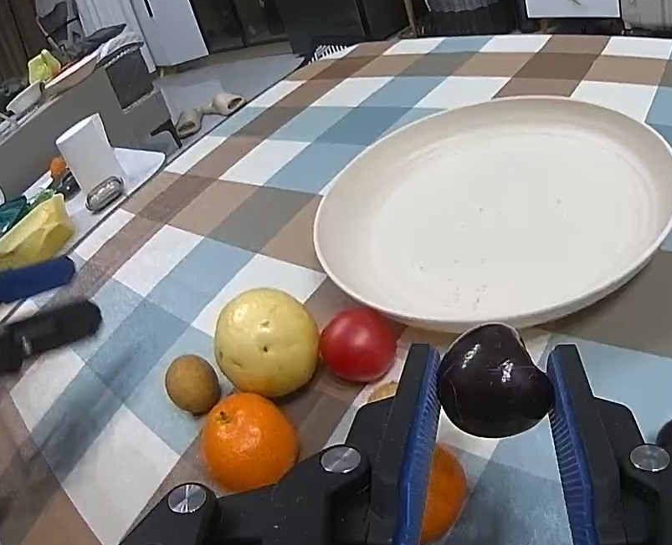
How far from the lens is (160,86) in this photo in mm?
3834

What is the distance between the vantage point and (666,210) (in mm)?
217

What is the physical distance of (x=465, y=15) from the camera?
78.43 inches

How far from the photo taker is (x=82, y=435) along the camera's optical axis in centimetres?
28.8

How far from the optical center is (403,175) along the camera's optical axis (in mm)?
347

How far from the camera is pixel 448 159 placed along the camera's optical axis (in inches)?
13.74

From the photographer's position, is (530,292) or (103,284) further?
(103,284)

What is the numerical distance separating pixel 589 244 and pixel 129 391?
286 millimetres

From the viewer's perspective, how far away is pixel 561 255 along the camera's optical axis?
24.7cm

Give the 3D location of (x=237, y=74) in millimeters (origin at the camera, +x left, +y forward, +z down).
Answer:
(700, 3136, -1239)

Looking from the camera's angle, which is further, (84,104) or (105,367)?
(84,104)

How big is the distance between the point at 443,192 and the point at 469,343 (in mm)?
216

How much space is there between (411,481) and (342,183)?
0.878ft

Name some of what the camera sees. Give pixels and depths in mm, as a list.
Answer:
- dark purple fruit (492, 392): 109 mm
- brown kiwi (191, 383): 253 mm
- large cream plate (501, 204): 294 mm
- yellow pomelo (266, 342): 220 mm
- red fruit (356, 344): 227 mm

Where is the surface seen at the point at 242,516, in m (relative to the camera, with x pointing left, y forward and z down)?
(0.017, 0.076, 0.039)

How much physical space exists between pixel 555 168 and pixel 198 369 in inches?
9.58

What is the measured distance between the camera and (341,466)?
80mm
